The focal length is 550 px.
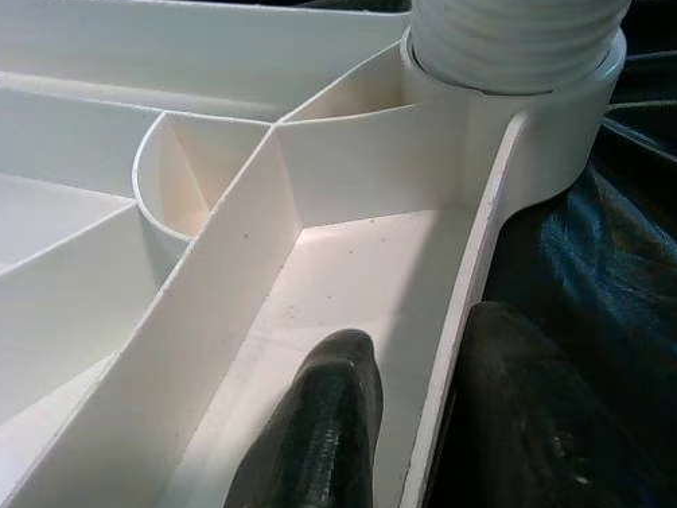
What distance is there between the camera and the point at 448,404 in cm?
8.8

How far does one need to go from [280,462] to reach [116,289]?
0.332 feet

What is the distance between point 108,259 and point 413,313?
0.08 meters

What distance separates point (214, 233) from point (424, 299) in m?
0.06

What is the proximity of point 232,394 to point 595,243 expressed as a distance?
10.8cm

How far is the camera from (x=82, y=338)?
14.4 cm

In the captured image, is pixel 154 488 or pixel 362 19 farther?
pixel 362 19

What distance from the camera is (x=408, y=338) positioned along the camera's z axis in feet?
0.45

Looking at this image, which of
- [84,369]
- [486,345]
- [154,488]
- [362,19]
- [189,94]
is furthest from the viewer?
[189,94]

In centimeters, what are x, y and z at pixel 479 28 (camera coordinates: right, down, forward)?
(3.5, -5.5, 13.4)

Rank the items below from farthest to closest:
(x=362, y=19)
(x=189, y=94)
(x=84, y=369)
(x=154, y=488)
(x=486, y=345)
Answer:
(x=189, y=94) > (x=362, y=19) > (x=84, y=369) > (x=154, y=488) > (x=486, y=345)

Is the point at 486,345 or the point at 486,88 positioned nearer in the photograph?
the point at 486,345

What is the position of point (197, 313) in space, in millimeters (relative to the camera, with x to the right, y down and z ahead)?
(-33, 14, 129)

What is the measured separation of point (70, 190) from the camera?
201 millimetres

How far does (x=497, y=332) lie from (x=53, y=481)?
0.08m

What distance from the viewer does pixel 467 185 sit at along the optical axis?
162 mm

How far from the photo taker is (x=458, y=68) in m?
0.15

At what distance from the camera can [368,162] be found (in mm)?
162

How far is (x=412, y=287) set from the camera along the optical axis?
0.15 meters

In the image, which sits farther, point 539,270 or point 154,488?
point 539,270

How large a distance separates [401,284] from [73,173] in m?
0.13

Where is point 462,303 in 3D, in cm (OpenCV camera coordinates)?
(2.0, 0.8, 8.9)

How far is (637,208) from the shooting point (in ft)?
0.52
